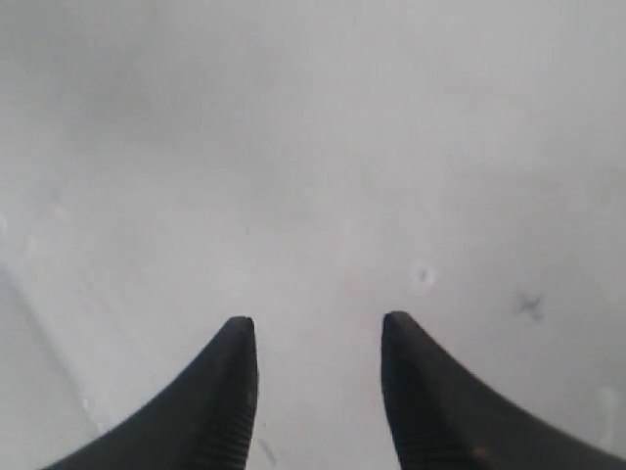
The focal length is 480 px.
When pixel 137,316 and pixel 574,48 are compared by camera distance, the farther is pixel 137,316.
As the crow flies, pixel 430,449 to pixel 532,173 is 9.1 cm.
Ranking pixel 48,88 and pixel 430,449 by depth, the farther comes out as pixel 48,88.
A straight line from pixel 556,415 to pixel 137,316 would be 15.3 cm long.
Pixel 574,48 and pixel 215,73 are 11.5 cm apart.
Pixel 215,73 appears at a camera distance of 17.5 cm.
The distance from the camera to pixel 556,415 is 14.2 cm.
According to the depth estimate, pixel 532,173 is 14.1 cm from the camera.
